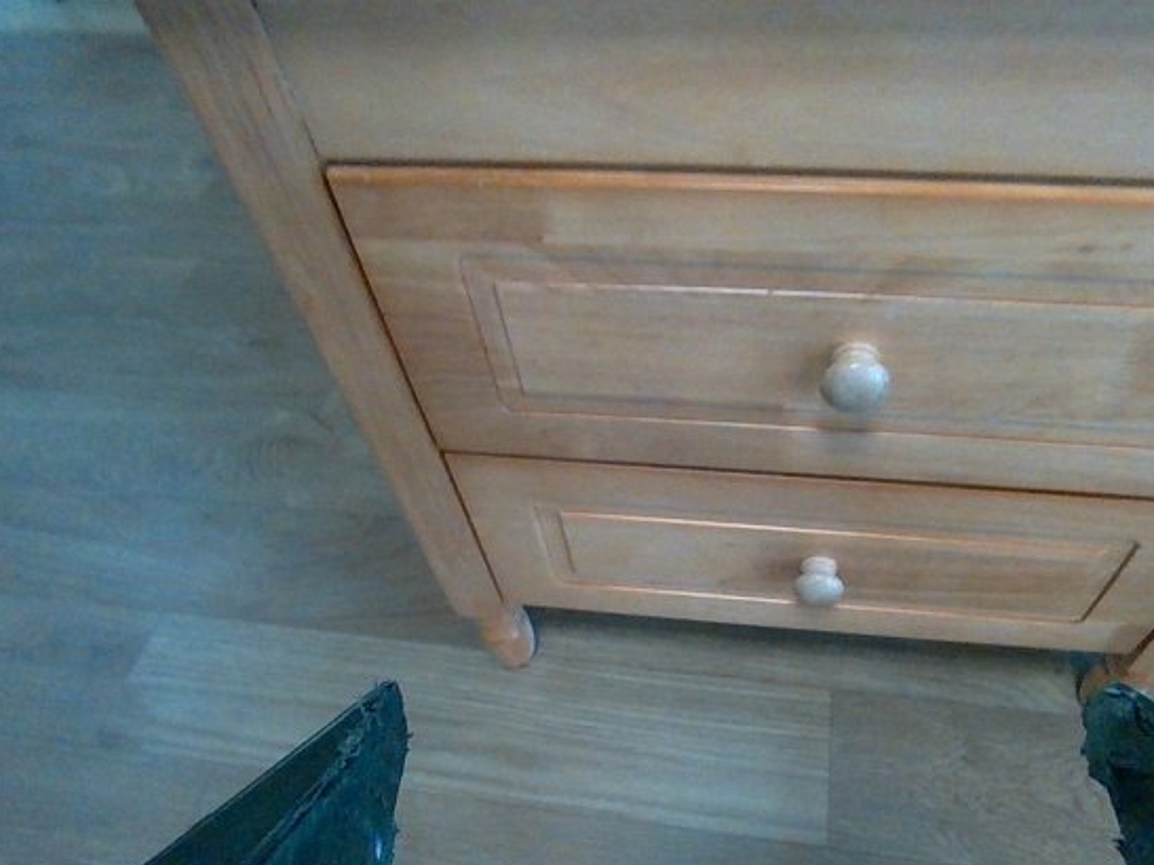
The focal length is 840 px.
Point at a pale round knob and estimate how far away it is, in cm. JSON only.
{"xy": [855, 385], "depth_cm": 31.1}
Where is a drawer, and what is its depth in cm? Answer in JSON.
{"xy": [939, 564], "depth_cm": 43.4}
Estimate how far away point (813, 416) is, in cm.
35.3
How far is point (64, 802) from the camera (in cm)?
58.8
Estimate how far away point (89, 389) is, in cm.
85.5
